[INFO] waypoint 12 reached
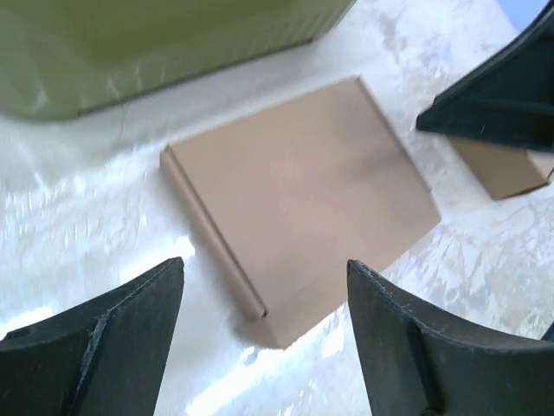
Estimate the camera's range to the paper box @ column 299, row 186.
258 mm
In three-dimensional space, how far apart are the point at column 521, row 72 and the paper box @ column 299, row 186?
151 mm
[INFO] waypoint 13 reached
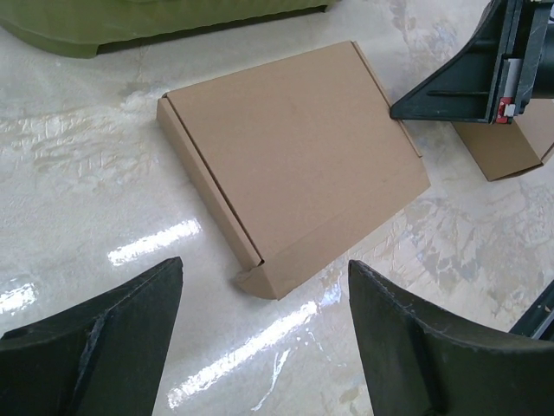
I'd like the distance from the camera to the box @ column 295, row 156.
257 mm
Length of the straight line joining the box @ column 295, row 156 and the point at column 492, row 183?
295 mm
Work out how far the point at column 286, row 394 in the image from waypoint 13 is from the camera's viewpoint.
242 mm
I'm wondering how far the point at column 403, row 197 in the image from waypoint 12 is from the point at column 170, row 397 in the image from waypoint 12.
237 mm
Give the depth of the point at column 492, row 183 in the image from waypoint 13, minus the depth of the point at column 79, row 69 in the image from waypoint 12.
232 mm
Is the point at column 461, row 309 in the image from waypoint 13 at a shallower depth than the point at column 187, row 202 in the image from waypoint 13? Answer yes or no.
no
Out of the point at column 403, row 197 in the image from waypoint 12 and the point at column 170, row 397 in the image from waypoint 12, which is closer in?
the point at column 170, row 397 in the image from waypoint 12
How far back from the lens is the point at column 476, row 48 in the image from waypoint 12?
480 mm
